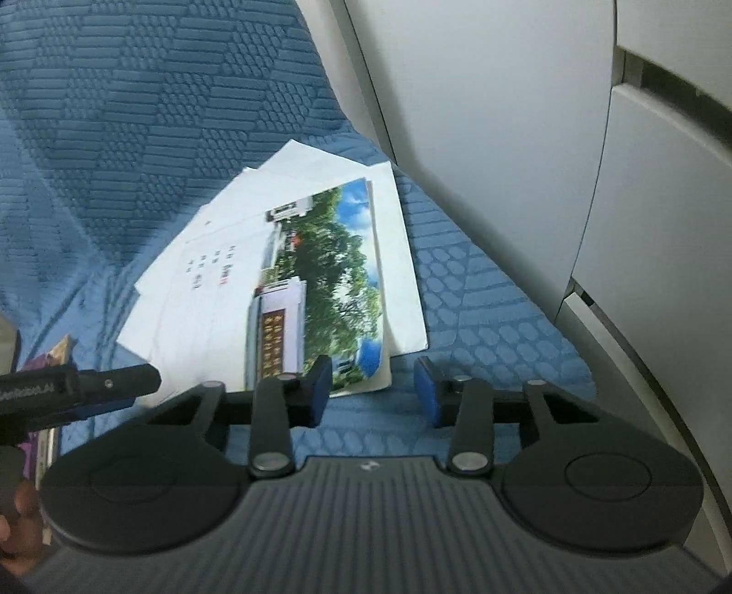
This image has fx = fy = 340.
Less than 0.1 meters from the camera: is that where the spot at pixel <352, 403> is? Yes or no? no
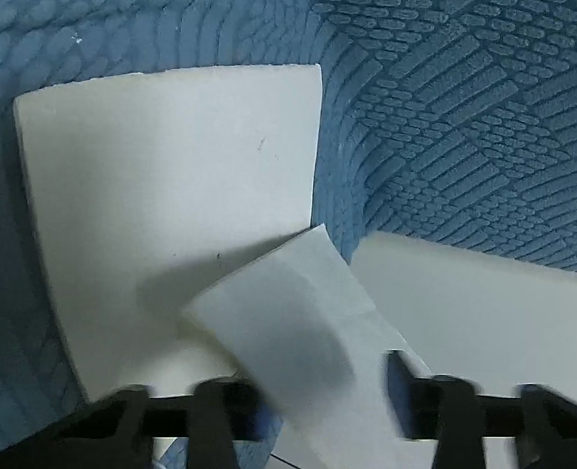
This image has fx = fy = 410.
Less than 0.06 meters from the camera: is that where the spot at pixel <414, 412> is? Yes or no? no
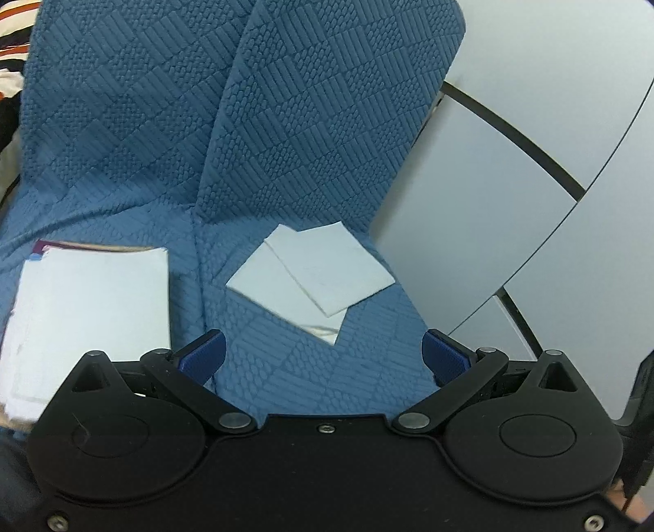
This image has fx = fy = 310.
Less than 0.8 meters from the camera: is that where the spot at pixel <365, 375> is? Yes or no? yes
